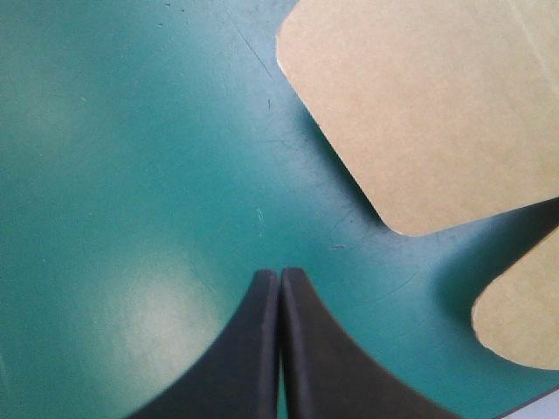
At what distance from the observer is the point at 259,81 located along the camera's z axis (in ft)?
0.900

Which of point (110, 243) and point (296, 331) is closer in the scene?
point (296, 331)

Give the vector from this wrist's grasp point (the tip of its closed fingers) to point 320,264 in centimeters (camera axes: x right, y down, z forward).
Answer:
(2.6, 1.5, 14.3)

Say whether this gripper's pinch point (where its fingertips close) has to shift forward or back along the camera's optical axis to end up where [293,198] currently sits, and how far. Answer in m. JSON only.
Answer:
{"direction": "forward", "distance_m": 0.147}

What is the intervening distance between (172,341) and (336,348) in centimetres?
21.6

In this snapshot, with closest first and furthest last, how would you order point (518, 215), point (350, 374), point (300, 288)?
point (350, 374)
point (300, 288)
point (518, 215)

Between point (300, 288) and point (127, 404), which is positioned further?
point (127, 404)

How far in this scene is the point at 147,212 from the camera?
0.276m

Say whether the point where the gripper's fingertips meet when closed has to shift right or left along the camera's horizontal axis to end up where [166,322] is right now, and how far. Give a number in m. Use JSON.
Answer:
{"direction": "left", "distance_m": 0.070}

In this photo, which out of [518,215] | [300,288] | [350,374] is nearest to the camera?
[350,374]

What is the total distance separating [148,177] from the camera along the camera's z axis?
278 mm

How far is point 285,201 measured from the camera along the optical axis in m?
0.268

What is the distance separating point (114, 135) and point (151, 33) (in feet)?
0.232

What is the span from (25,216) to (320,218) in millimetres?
191

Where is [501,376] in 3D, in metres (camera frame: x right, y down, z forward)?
(0.129, 0.108, 0.249)

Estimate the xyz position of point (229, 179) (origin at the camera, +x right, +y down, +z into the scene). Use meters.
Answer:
(-0.029, -0.005, 0.272)

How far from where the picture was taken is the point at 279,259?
266 millimetres

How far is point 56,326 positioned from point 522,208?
294mm

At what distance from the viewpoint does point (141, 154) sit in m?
0.279

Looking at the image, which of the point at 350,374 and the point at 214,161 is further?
the point at 214,161

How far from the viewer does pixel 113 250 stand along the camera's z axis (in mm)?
277

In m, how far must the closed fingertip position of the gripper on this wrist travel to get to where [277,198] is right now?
0.151

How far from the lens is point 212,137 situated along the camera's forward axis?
0.903ft

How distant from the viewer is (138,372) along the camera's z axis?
270 mm

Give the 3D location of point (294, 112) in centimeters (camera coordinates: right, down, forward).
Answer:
(1.2, -4.8, 27.1)

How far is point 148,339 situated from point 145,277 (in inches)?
1.50

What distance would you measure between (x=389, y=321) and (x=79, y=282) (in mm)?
194
